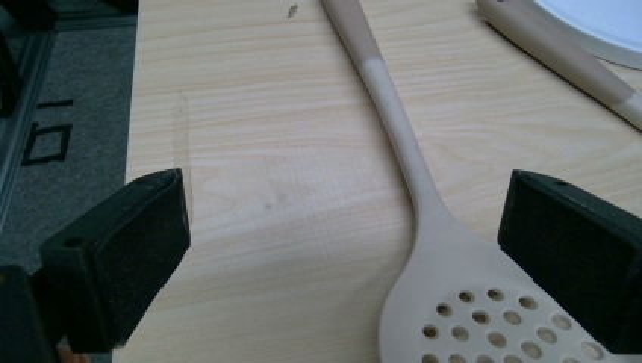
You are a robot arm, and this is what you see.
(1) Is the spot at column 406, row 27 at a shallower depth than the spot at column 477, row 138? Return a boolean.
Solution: False
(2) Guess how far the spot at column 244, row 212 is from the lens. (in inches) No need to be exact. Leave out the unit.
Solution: 7
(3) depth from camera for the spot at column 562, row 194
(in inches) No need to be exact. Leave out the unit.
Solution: 3
